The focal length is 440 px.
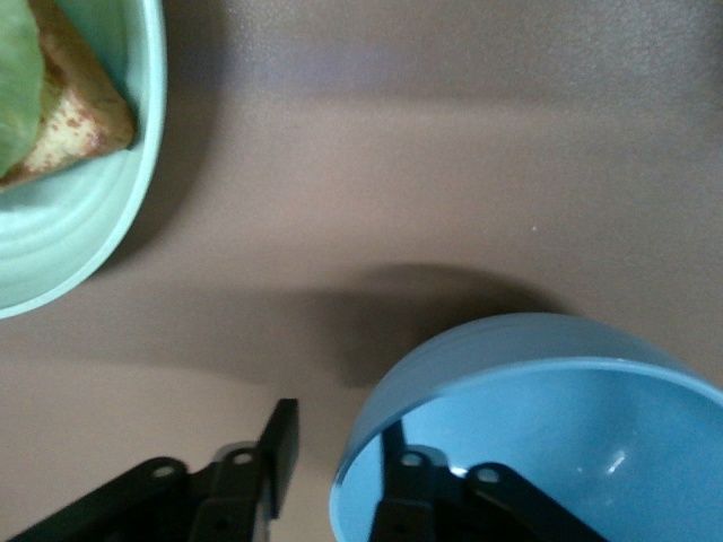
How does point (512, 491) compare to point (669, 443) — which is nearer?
point (512, 491)

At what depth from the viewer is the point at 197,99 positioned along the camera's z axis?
134 mm

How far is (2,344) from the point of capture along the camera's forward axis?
187 millimetres

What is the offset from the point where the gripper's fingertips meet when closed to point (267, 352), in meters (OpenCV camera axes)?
(-0.030, -0.030, 0.018)

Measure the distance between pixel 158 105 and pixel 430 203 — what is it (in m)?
0.085

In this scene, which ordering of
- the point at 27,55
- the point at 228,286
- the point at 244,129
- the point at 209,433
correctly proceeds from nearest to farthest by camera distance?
the point at 27,55, the point at 244,129, the point at 228,286, the point at 209,433

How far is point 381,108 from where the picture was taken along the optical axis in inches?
5.25

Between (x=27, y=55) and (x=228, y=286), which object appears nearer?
(x=27, y=55)

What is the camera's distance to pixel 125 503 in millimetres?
98

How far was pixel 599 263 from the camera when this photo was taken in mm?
156

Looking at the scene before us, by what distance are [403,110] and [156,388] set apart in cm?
15.9

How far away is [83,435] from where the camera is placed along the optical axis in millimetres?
213

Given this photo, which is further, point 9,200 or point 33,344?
point 33,344

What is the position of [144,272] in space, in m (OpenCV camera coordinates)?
(-0.084, -0.001, 0.166)

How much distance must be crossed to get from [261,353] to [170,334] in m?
0.038

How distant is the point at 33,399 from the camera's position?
20.2cm

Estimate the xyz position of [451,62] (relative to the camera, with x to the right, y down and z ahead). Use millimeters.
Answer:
(25, -62, 126)

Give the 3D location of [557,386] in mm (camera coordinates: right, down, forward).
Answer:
(78, 45, 176)

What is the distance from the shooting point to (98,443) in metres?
0.216

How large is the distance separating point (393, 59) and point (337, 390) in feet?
0.432

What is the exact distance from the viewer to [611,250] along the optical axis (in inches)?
6.03

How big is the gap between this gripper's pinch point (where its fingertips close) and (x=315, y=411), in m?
0.036

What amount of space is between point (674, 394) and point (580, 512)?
0.070 meters

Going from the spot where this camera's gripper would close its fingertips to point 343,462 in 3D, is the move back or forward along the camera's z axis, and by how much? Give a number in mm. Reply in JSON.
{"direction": "back", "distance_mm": 36}

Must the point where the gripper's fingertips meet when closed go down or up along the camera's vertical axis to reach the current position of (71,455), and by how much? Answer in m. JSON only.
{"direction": "down", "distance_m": 0.030}

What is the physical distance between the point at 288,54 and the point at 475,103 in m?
0.057

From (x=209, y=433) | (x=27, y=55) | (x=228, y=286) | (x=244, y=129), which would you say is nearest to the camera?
(x=27, y=55)
